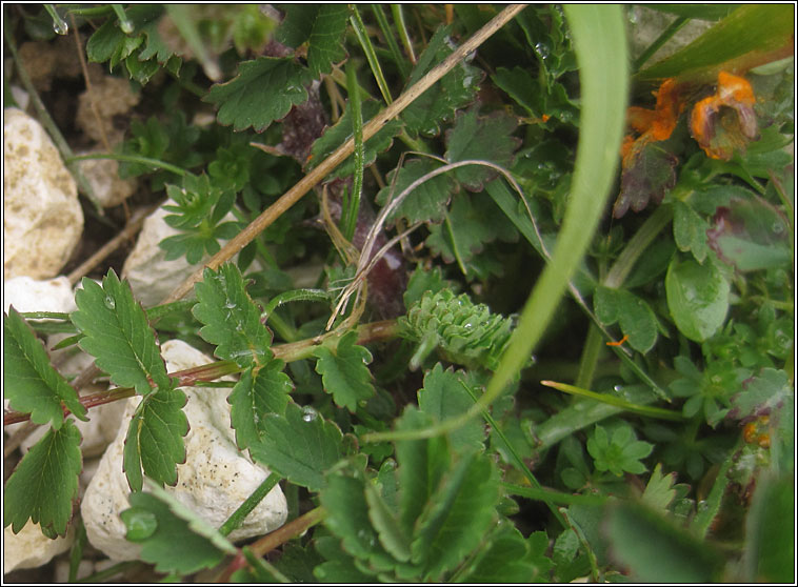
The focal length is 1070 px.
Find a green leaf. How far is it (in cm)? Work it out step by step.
Position in the image: (457, 515)
Endpoints: (425, 577), (487, 459)
Span in pixels = √((487 - 425)² + (577 - 459)²) = 133 px
Actual span ≈ 1.2 cm
Distance = focal length · actual span / span in pixels = 1070 · 1.2 / 133 = 9.7 cm
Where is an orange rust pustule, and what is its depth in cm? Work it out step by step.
Position in the image: (710, 117)
Endpoints: (710, 157), (740, 77)
Span in pixels = √((740 - 710)² + (157 - 77)²) = 85 px
Actual span ≈ 1.0 cm
Distance = focal length · actual span / span in pixels = 1070 · 1.0 / 85 = 12.6 cm
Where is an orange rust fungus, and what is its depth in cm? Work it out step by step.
Position in the image: (653, 120)
Endpoints: (623, 165), (678, 88)
Span in pixels = √((678 - 623)² + (165 - 88)²) = 95 px
Actual span ≈ 1.2 cm
Distance = focal length · actual span / span in pixels = 1070 · 1.2 / 95 = 13.5 cm
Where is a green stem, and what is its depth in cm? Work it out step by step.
Position in the image: (358, 156)
Endpoints: (350, 240), (356, 8)
Span in pixels = √((356 - 350)² + (240 - 8)²) = 232 px
Actual span ≈ 2.8 cm
Distance = focal length · actual span / span in pixels = 1070 · 2.8 / 232 = 12.9 cm
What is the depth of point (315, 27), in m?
0.123
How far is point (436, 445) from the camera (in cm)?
9.9
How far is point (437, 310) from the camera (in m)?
0.124
